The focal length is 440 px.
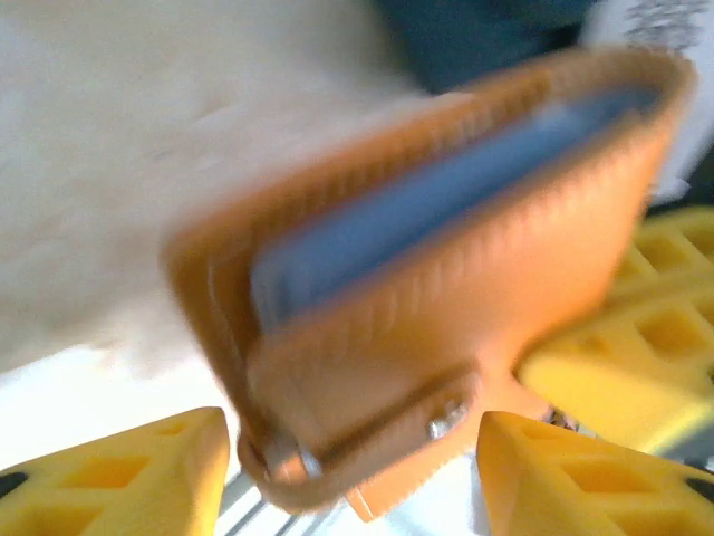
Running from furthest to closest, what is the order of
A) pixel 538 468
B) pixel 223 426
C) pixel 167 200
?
pixel 167 200 → pixel 223 426 → pixel 538 468

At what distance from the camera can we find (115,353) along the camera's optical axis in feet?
0.399

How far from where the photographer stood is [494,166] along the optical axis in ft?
0.205

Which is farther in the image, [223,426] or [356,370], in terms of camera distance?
[223,426]

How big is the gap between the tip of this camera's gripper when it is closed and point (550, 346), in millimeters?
49

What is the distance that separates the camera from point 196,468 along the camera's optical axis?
0.252ft

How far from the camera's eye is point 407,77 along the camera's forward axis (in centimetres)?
21.3

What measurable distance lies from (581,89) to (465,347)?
1.82 inches

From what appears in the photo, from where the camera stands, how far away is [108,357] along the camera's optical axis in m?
0.120

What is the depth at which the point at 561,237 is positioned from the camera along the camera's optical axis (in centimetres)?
6.7

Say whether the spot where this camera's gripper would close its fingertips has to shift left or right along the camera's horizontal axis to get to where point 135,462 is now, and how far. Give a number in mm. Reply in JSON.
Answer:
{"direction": "left", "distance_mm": 36}

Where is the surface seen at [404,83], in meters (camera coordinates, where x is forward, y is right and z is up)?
(0.212, 0.027, 0.091)

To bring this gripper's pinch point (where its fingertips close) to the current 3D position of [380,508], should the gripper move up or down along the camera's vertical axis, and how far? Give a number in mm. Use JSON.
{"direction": "down", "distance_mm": 30}

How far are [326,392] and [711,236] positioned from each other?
0.105m

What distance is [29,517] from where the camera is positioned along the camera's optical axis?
0.058m

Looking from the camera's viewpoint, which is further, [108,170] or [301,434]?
[108,170]

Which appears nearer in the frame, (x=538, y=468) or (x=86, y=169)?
(x=538, y=468)

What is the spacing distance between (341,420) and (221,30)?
11.3 cm

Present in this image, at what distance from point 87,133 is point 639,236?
0.453 feet

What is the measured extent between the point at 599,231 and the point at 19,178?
11.6 cm

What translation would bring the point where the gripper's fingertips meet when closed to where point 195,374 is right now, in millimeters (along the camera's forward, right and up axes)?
(53, -53, 0)

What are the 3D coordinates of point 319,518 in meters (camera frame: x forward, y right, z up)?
(0.239, -0.016, -0.135)

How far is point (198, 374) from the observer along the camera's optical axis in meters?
0.148

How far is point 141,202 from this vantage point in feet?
0.386

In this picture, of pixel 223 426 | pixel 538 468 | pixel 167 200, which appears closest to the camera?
pixel 538 468

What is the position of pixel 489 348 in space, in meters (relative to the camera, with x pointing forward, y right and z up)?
(0.086, 0.028, -0.015)

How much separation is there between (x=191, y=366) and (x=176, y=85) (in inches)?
3.40
